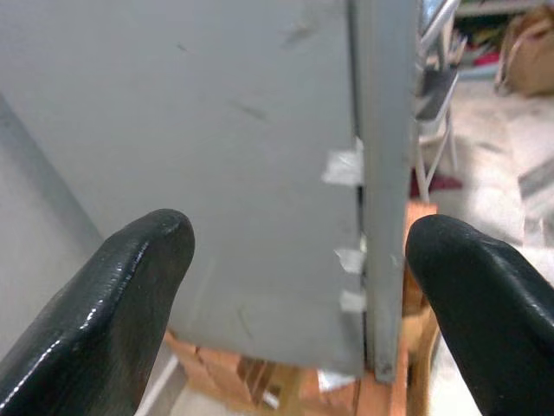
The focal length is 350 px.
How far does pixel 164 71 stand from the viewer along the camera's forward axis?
313 millimetres

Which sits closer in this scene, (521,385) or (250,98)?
(521,385)

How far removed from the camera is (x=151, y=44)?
0.298 m

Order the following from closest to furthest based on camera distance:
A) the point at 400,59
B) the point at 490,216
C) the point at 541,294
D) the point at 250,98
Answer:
the point at 541,294 < the point at 400,59 < the point at 250,98 < the point at 490,216

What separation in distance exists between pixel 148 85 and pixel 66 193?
29.7 centimetres

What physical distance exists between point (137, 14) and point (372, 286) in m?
0.377

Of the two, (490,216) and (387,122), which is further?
(490,216)

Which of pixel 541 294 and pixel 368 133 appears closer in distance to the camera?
pixel 541 294

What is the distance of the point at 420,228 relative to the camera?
0.322 feet

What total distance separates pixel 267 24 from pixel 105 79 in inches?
7.32

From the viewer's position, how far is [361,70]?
25.9 centimetres

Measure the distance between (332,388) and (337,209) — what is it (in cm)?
43.4

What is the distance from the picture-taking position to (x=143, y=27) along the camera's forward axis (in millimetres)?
289

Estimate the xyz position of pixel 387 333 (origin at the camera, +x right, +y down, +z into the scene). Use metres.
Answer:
(0.160, 0.181, 0.511)

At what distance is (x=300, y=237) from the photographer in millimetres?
410

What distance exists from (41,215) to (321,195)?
45.0 centimetres

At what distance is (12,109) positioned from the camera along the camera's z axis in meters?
0.432

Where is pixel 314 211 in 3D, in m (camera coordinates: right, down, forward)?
(0.039, 0.003, 0.376)

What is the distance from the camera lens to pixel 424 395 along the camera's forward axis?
746 mm

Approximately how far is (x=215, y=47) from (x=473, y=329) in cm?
27.3

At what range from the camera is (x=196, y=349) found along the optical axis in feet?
2.579

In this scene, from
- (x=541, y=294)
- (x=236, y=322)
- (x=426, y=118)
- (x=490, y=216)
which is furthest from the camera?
(x=490, y=216)

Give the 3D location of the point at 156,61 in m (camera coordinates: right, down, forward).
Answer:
(-0.107, -0.131, 0.308)
